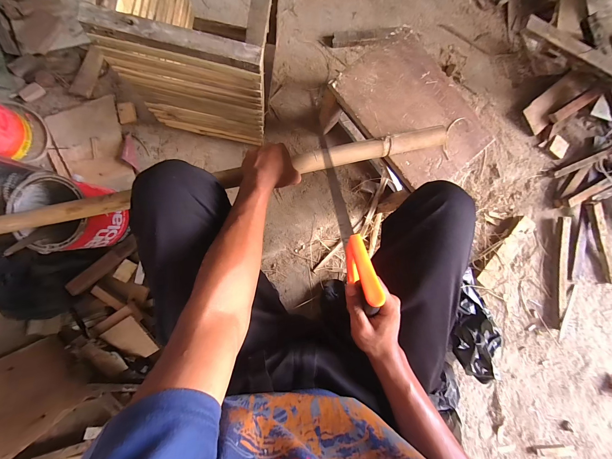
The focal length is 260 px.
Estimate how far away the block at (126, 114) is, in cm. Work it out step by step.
Edge pixels: (125, 102), (128, 123)
Actual size ≈ 5.9 cm
Size in pixels = √((128 − 125)² + (123 − 102)²) = 21 px
Depth = focal length × actual size ÷ size in pixels = 260 × 5.9 ÷ 21 = 73.0 cm
